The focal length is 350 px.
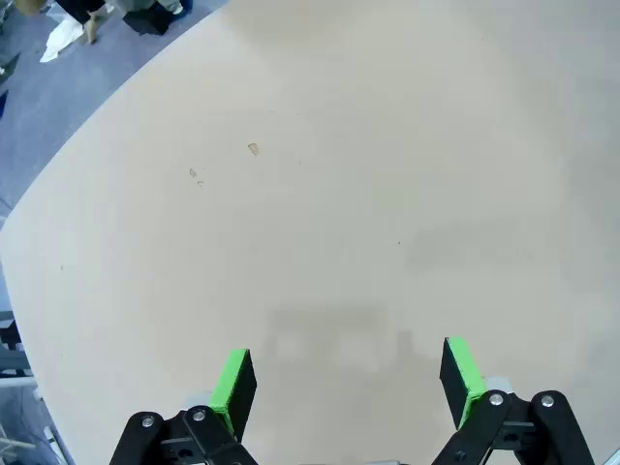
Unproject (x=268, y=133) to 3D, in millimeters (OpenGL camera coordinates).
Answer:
(-33, 85, -279)

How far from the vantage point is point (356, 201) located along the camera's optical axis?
253 mm

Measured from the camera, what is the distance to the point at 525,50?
240 mm

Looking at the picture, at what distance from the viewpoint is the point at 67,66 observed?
1710 millimetres

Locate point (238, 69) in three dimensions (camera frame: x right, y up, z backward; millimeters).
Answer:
(-65, 157, -299)

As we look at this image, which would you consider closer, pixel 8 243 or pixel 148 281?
pixel 148 281

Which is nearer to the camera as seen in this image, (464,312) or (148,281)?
(464,312)

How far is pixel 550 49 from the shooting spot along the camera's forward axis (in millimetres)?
234

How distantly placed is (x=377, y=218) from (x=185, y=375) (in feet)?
0.644

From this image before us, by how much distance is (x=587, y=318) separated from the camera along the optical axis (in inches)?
7.76

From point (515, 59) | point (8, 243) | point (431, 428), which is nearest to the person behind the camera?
point (431, 428)

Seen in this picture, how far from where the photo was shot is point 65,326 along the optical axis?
297mm

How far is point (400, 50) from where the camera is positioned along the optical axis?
10.47 inches

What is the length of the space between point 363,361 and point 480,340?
8.4 centimetres

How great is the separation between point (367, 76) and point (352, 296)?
17.9 centimetres

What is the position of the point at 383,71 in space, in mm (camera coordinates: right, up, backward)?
(62, 138, -266)

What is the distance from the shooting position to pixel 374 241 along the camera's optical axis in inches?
9.65

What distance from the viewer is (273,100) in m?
0.284

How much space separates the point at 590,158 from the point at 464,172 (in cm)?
11.9

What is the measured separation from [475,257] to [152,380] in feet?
0.910

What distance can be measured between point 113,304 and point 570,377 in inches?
15.32

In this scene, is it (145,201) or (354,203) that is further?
(145,201)

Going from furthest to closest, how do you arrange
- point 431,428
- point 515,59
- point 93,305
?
1. point 93,305
2. point 515,59
3. point 431,428
